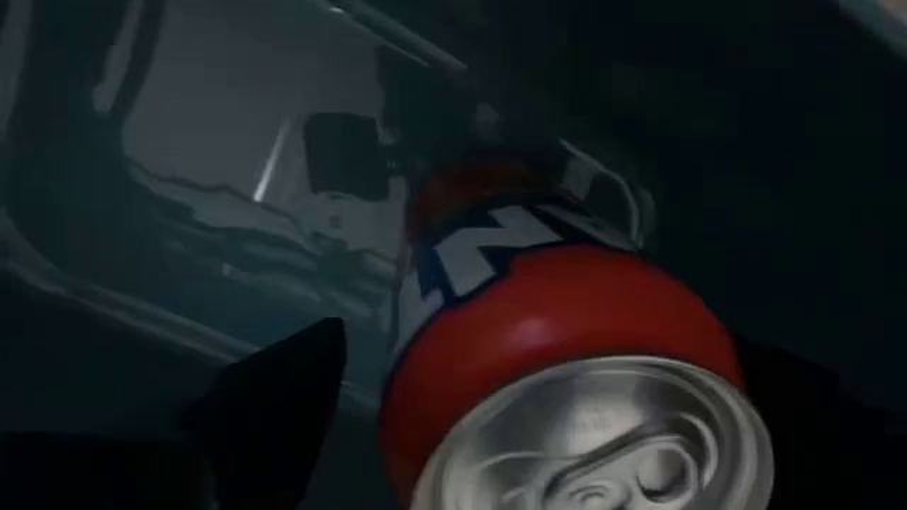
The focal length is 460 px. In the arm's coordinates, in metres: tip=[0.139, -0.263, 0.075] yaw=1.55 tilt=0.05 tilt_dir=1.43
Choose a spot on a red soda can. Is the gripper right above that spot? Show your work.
Red soda can: pixel (569, 383)
Spot straight below the gripper: (503, 335)
Offset right in the picture ≈ 0.003 m
Offset up in the picture ≈ 0.016 m (measured in the arm's xy plane; from this camera angle, the point appears below the landing spot)
Picture right, in the arm's axes = (cos(yaw), sin(yaw)) = (cos(1.55), sin(1.55)) = (0.021, 1.000)
Picture up, in the arm's axes = (-sin(yaw), cos(yaw)) = (-1.000, 0.021)
Move = offset right × picture right + offset up × picture up = 0.003 × (0.021, 1.000) + 0.016 × (-1.000, 0.021) = (-0.016, 0.003) m
Goal = tip + move = (0.139, -0.263) + (-0.016, 0.003) = (0.123, -0.260) m
Length of the move = √((-0.016)² + 0.003²) = 0.016 m
Lined up (within 0.02 m)? 0.016 < 0.02, so yes
